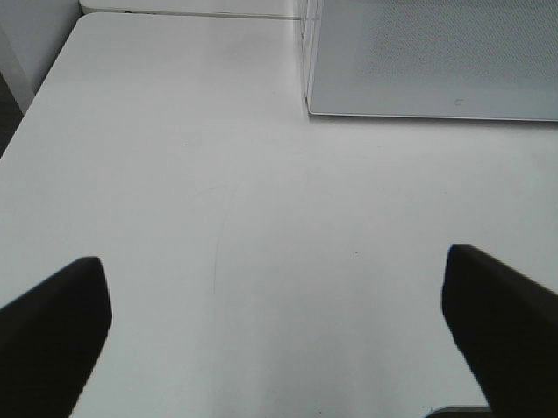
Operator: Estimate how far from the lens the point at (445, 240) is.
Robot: 44.4 centimetres
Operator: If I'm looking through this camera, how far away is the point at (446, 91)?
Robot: 51.2 centimetres
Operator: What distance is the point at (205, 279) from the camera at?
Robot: 40.8 centimetres
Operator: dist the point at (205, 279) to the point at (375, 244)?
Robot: 17.1 centimetres
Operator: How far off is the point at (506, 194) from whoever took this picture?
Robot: 48.4 centimetres
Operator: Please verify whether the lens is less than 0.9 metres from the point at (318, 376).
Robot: yes
